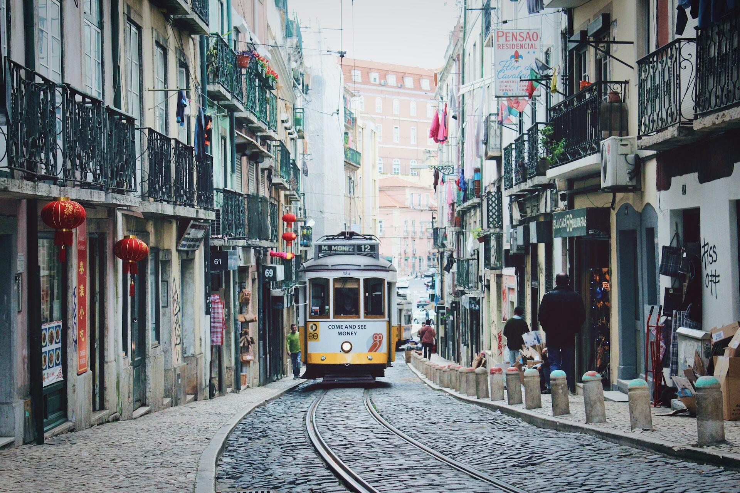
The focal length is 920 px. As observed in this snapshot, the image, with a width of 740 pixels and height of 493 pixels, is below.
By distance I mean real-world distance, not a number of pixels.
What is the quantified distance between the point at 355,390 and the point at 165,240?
7.31 metres

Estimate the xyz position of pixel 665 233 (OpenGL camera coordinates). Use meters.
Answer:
(4.20, 0.18, -13.01)

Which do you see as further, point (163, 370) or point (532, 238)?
point (532, 238)

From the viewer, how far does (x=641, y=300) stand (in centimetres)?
1436

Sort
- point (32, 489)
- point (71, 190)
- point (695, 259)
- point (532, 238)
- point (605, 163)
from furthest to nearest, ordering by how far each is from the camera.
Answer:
point (532, 238)
point (605, 163)
point (695, 259)
point (71, 190)
point (32, 489)

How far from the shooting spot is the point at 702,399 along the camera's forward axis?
8.38 metres

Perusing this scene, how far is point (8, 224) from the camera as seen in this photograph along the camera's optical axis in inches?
394

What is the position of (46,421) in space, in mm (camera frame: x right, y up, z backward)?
(-3955, -2136, -11188)

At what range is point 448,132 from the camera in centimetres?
5272

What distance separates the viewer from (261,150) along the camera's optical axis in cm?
2798

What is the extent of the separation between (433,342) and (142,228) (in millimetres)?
26439

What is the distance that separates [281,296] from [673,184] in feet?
72.4

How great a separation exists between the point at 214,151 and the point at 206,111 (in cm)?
182

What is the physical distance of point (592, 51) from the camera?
1683 cm

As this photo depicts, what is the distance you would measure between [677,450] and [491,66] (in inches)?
967

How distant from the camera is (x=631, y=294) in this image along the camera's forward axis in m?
15.2

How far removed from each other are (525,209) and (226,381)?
8.97 m

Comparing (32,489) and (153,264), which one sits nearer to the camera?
(32,489)

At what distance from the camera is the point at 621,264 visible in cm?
1528

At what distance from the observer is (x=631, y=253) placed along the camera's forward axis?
1533 cm

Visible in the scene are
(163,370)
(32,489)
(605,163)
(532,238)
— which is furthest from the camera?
(532,238)

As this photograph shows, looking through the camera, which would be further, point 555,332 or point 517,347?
point 517,347

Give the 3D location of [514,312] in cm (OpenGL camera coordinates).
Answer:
(308, -142, -1950)
